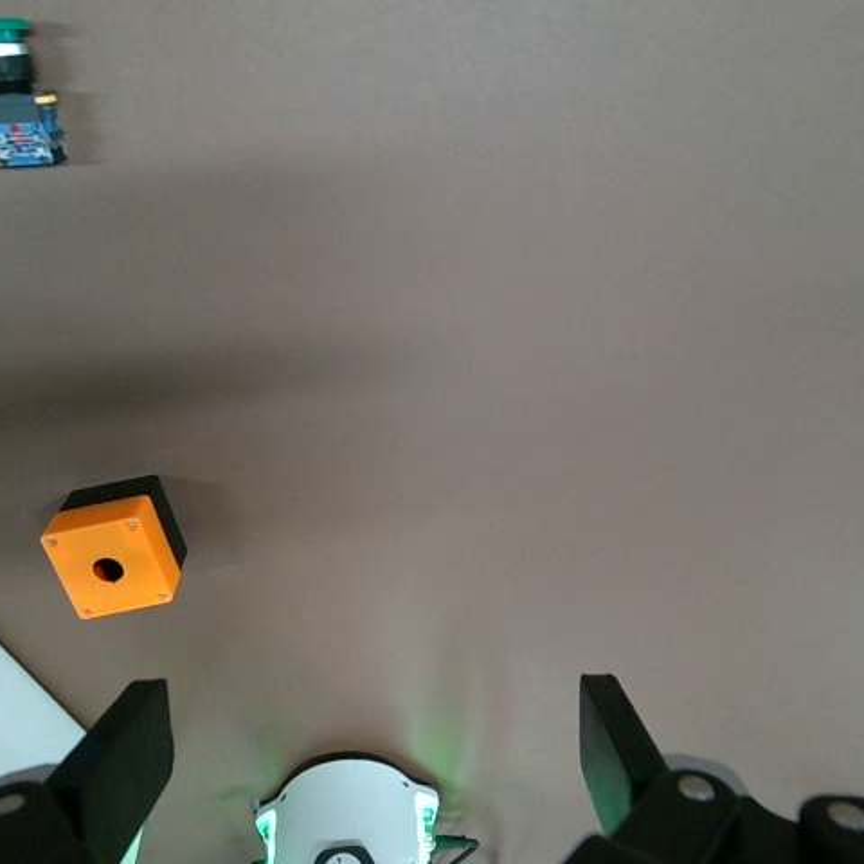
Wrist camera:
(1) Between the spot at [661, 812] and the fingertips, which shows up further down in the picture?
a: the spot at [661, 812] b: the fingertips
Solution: a
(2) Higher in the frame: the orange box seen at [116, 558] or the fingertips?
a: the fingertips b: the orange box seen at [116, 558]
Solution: b
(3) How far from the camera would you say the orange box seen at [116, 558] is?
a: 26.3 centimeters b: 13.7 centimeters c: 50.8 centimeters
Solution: c
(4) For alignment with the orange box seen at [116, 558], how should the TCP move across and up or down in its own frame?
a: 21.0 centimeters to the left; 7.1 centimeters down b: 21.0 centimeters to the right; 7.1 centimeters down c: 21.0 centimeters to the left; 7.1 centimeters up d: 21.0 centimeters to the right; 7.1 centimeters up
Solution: a
